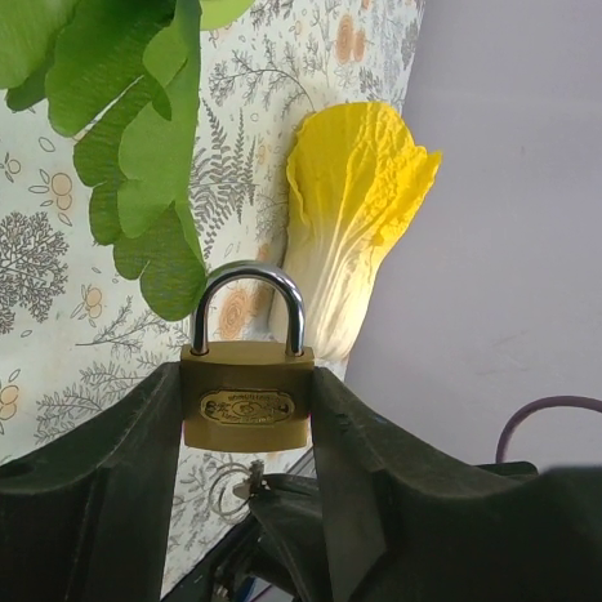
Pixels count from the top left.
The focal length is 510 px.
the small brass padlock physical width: 35mm
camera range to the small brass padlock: 135mm
